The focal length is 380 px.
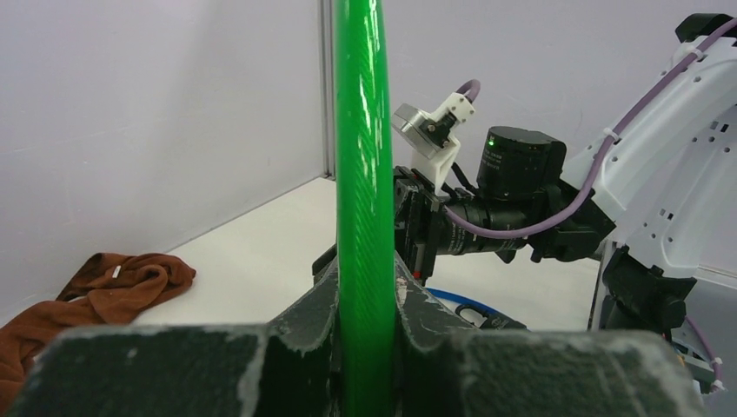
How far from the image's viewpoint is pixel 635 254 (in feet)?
1.53

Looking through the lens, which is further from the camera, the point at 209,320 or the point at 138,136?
the point at 138,136

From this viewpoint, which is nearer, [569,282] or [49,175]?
[49,175]

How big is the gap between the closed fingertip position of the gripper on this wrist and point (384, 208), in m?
0.07

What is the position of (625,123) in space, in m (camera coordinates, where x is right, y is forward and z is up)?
(0.246, 0.365, 0.084)

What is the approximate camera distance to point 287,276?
0.66 meters

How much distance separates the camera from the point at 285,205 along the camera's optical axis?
898 mm

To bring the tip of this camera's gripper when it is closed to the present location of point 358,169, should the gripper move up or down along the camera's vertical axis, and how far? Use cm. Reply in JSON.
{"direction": "up", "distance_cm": 2.7}

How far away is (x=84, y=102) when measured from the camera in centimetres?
56.7

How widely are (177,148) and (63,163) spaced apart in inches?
7.21

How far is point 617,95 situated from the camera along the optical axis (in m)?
0.67

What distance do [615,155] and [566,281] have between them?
0.37 meters

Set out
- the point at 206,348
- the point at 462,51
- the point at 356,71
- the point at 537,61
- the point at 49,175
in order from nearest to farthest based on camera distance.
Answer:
the point at 206,348
the point at 356,71
the point at 49,175
the point at 537,61
the point at 462,51

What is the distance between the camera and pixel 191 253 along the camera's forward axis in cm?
71.3

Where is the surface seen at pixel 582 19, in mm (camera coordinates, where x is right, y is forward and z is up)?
(366, 652, 334)

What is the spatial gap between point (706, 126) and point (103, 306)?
2.476ft

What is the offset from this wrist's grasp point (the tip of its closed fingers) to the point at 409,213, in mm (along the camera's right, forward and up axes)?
(32, 169, 16)

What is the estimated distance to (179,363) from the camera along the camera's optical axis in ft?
0.11

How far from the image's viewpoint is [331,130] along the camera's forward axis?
1.05 metres

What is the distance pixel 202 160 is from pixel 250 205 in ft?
0.58

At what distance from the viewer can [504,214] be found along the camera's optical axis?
351 mm

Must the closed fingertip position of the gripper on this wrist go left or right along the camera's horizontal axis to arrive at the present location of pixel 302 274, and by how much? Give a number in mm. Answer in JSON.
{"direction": "left", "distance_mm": 125}

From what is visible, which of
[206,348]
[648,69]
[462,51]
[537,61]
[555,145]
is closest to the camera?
[206,348]

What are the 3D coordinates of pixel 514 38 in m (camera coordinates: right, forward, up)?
(0.271, 0.720, 0.331)

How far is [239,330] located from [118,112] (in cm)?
71.9

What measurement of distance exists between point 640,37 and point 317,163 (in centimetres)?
77.1

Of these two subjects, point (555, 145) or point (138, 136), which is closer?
point (555, 145)
